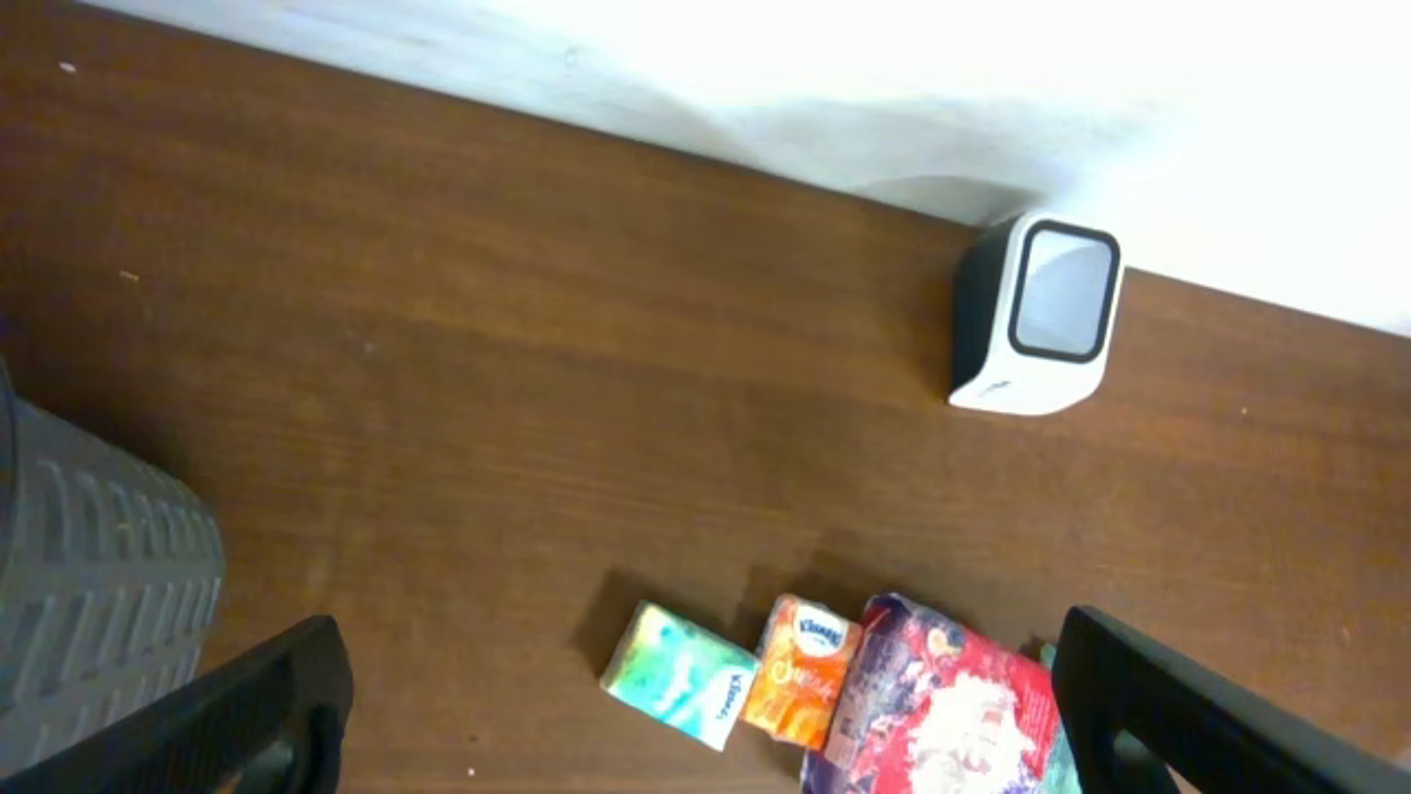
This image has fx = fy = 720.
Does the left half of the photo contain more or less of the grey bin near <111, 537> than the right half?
more
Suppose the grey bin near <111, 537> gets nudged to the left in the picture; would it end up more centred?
no
